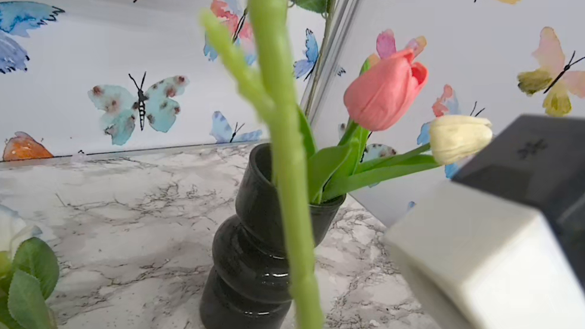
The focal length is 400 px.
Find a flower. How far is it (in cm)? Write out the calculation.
Location: (381, 94)
Endpoints: (370, 68), (404, 112)
Size in pixels = √((404 − 370)² + (112 − 68)²) = 56 px
True size ≈ 3.0 cm
Depth = focal length × true size ÷ size in pixels = 400 × 3.0 ÷ 56 = 21.4 cm
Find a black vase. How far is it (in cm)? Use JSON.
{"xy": [246, 300], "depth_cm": 37.9}
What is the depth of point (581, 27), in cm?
56.9
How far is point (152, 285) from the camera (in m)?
0.43
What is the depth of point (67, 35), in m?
0.48
